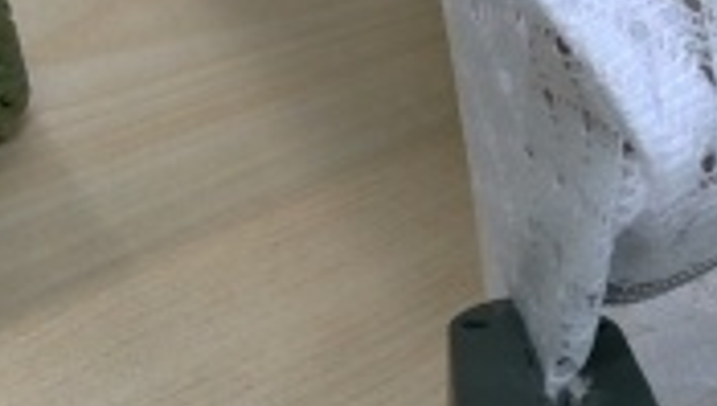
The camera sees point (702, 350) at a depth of 15.0 centimetres.
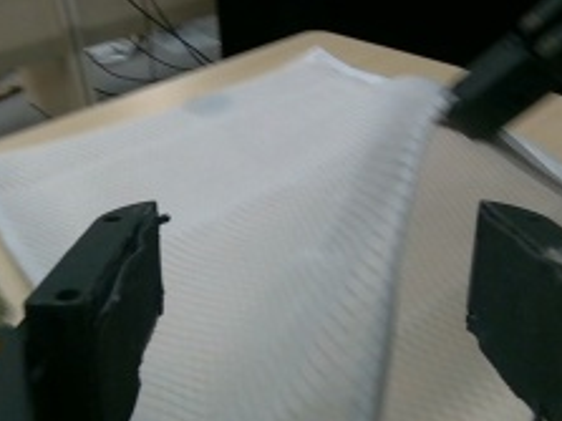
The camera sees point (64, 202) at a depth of 40.1 centimetres.
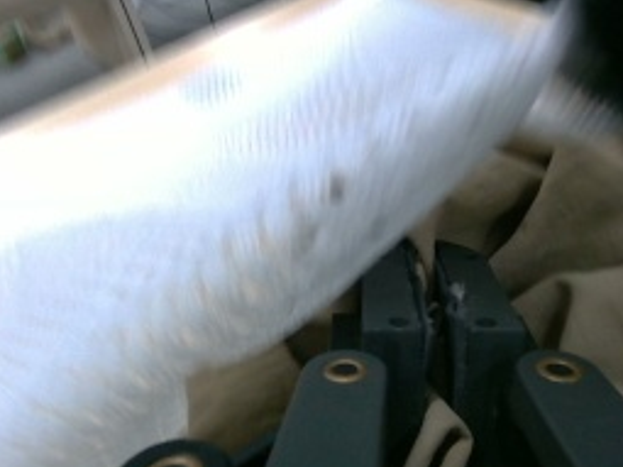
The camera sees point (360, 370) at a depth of 7.1 centimetres.
